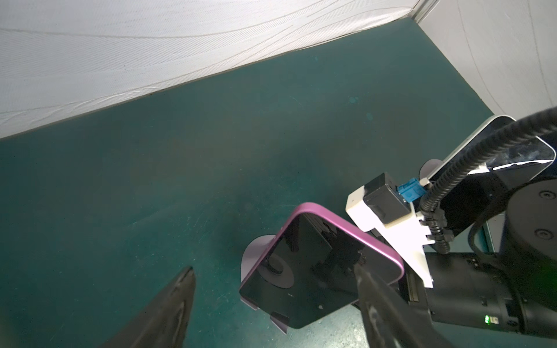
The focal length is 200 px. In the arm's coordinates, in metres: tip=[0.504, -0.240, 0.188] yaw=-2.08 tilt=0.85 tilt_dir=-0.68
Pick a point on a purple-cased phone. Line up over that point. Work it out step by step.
Purple-cased phone: at (298, 283)
Spot straight below the gripper: (261, 267)
Error right in the picture ≈ 0.028 m
Error up in the picture ≈ -0.011 m
Picture right, in the arm's axes = (cos(yaw), sin(yaw)) = (cos(-2.08), sin(-2.08)) = (-0.487, -0.873)
Picture up, in the arm's axes = (-sin(yaw), cos(yaw)) = (0.873, -0.487)
Move = error right × picture right + error up × picture up = 0.028 × (-0.487, -0.873) + (-0.011) × (0.873, -0.487) = (-0.023, -0.019) m
Goal = tip + move = (0.504, -0.240) + (-0.023, -0.019) = (0.481, -0.259) m
Distance to move = √((-0.023)² + (-0.019)²) = 0.030 m
Lined up already (within 0.02 m)? 0.030 ≥ 0.02, so no
